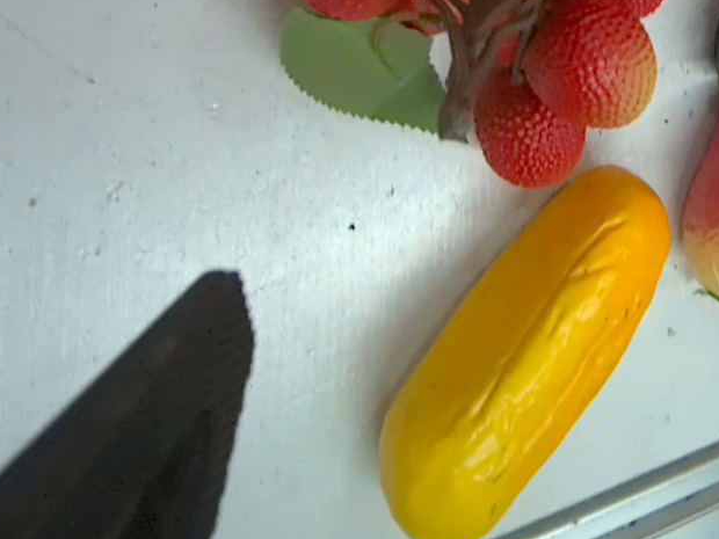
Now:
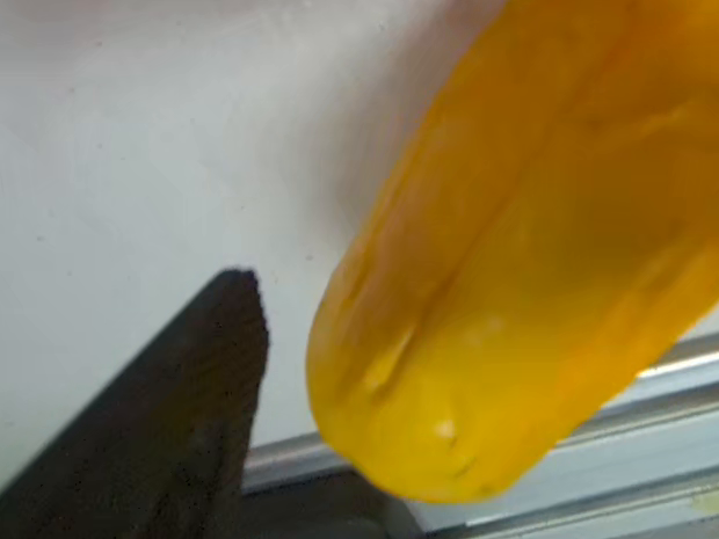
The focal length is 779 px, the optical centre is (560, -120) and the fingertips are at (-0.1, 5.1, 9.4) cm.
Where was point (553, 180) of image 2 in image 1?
[565, 300]
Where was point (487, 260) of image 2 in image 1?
[533, 343]
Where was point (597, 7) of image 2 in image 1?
[581, 228]
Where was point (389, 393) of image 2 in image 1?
[478, 422]
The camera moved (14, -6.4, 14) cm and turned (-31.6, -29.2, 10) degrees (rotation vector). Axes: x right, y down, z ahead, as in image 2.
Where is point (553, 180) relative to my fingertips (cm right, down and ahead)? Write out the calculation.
Match in image 1: (565, 300)
Lens distortion: small
Without the rotation = (565, 300) rotated by (31.6, 29.2, -10) degrees = (1022, -190)
Parallax in x = 1022 - 553 = 469 px
Pixels from centre = 1022 - 560 = 462 px
Depth = (focal length × move right - pixels from centre × move ahead) / parallax = (779 × 14 - 462 × 14) / 469 = (10906 - 6468) / 469 = 4438 / 469 = 9.5 cm
Right of the camera ≈ -0.1 cm
Down from the camera ≈ 3.4 cm
From the fingertips = (right, down, depth) - fingertips = (-0.1, 3.4, 9.5) - (-0.1, 5.1, 9.4) = (0.0, -1.7, 0.1) cm
Between the fingers? maybe
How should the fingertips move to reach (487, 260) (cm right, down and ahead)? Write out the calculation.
Match in image 1: (533, 343)
Lens distortion: small
Without the rotation = (533, 343) rotated by (31.6, 29.2, -10) degrees = (986, -151)
Parallax in x = 986 - 487 = 499 px
Pixels from centre = 986 - 560 = 426 px
Depth = (focal length × move right - pixels from centre × move ahead) / parallax = (779 × 14 - 426 × 14) / 499 = (10906 - 5964) / 499 = 4942 / 499 = 9.9 cm
Right of the camera ≈ -0.9 cm
Down from the camera ≈ 4.5 cm
From the fingertips = (right, down, depth) - fingertips = (-0.9, 4.5, 9.9) - (-0.1, 5.1, 9.4) = (-0.8, -0.6, 0.5) cm
Between the fingers? maybe
